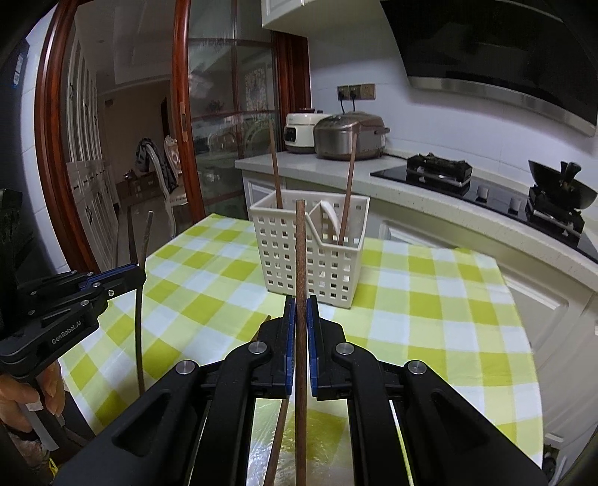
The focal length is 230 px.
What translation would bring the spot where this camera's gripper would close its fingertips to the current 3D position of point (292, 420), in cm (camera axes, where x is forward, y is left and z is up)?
(6.3, 1.0, -14.4)

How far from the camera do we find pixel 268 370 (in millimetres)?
72

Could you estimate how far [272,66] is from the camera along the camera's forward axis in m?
1.18

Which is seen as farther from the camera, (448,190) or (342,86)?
(342,86)

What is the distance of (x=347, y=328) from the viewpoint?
302mm

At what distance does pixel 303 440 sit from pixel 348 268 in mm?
229

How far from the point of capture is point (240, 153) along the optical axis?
4.308 ft

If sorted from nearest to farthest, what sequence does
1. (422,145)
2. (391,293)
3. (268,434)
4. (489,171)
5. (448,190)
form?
(268,434) < (391,293) < (448,190) < (489,171) < (422,145)

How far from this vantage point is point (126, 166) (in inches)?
146.86

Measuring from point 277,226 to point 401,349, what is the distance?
0.759ft

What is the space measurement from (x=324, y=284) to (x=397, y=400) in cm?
26.1

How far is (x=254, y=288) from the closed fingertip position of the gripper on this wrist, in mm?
272

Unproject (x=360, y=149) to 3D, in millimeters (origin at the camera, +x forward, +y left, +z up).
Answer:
(885, -248, 410)

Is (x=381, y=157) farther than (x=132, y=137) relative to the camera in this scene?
No

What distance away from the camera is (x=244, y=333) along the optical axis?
300 mm

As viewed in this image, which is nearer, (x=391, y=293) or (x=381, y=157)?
(x=391, y=293)

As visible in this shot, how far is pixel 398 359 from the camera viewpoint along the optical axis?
247 mm

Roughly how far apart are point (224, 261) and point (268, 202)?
0.19m

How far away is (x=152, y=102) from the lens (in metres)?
3.58

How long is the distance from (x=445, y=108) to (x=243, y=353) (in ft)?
3.85

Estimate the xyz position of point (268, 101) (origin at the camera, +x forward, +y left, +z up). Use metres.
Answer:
(1.295, 0.213, 0.963)

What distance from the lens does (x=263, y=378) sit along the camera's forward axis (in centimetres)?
6.8

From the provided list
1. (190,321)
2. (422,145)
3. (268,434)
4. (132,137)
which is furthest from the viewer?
(132,137)

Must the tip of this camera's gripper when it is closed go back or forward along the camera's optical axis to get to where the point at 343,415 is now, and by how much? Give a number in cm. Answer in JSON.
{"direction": "forward", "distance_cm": 6.3}

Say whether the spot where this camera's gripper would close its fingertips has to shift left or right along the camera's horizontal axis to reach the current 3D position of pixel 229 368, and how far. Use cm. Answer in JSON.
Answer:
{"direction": "left", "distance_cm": 2.5}

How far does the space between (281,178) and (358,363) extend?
0.92 meters

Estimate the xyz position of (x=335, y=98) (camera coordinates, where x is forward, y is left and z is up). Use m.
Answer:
(1.183, -0.208, 0.900)
